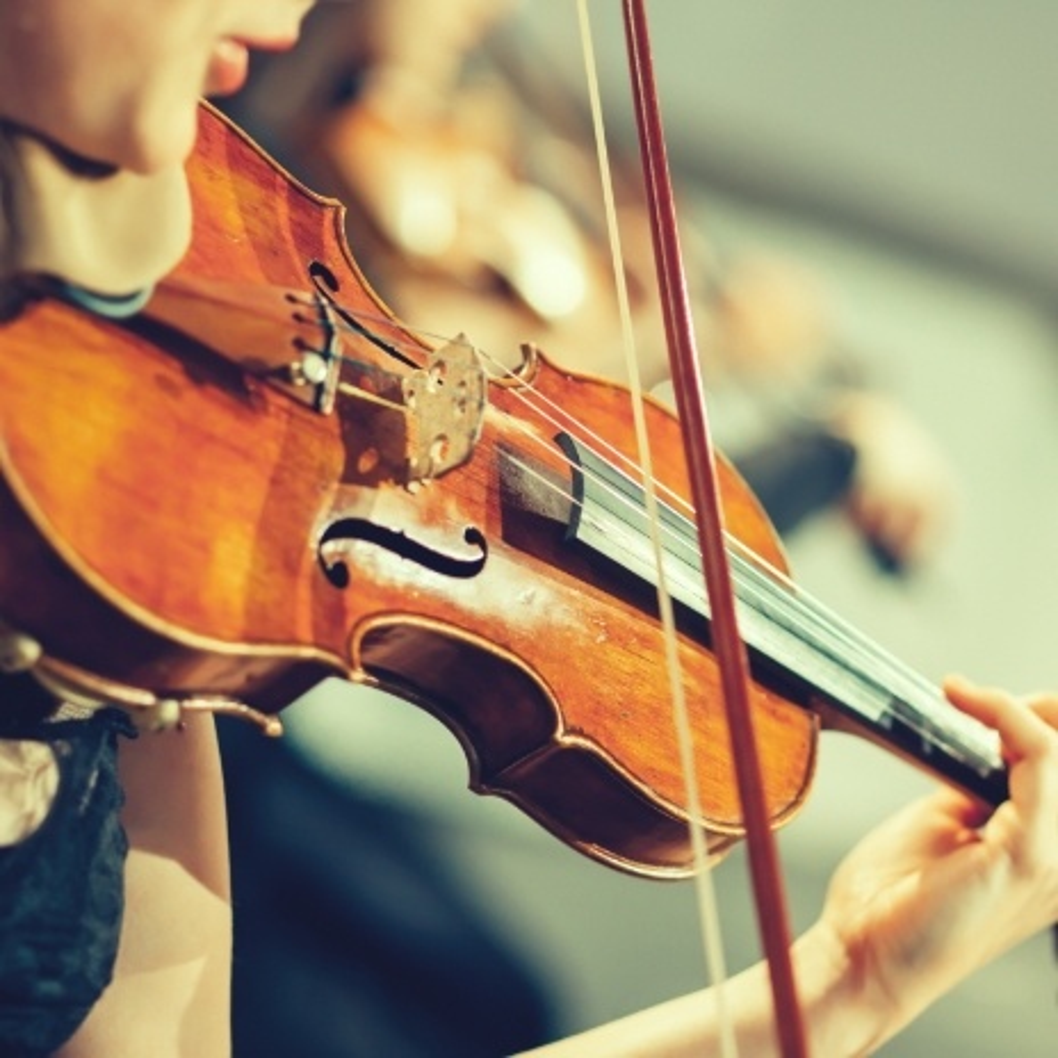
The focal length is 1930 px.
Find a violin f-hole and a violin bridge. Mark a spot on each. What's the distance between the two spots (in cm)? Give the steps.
Violin f-hole: pixel (397, 548), depth ≈ 51.1 cm
Violin bridge: pixel (443, 409), depth ≈ 52.5 cm
Difference in the image plane ≈ 3.9 cm
Depth difference = 52.5 − 51.1 = 1.4 cm
Straight-line distance = √(difference in the image plane² + depth difference²) = √(3.9² + 1.4²) = 4.1 cm
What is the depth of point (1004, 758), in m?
0.678
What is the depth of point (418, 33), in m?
0.768
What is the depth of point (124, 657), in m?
0.458
